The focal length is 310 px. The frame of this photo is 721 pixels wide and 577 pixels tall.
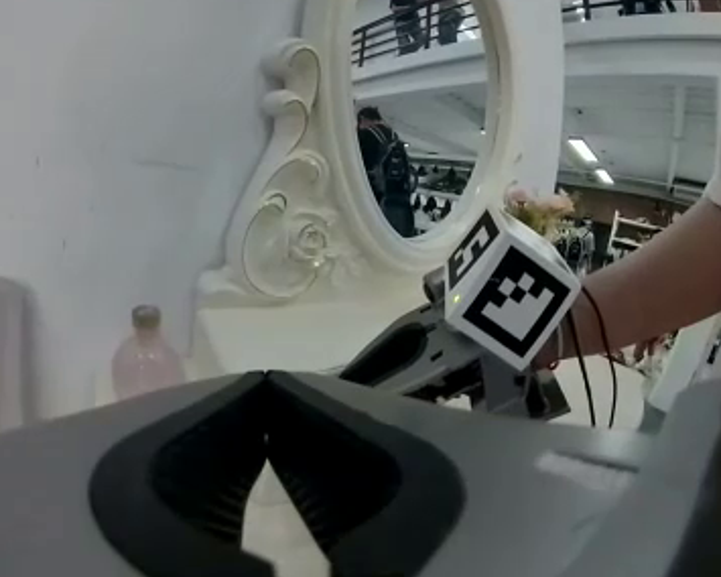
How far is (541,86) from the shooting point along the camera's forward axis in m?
0.740

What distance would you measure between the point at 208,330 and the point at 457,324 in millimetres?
243

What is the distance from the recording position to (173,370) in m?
0.300

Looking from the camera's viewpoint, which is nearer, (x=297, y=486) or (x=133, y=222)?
(x=297, y=486)

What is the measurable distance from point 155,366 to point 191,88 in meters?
0.316

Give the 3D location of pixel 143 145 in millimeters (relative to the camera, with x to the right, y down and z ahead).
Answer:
(-225, -148, 245)

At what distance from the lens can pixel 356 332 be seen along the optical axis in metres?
0.394

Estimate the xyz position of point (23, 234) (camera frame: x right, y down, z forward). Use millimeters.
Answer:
(-340, -39, 191)

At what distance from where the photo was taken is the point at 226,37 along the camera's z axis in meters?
0.253

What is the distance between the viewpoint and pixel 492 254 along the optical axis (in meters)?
0.184

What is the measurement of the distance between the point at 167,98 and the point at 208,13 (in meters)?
0.117

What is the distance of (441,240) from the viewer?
599mm

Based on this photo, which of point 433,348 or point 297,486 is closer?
point 297,486

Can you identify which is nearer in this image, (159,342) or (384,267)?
(159,342)

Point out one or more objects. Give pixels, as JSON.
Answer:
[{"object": "ornate oval mirror", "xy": [429, 94]}]

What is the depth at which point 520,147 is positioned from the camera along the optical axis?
68.4 centimetres

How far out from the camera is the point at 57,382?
266mm

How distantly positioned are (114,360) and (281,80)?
0.376 m
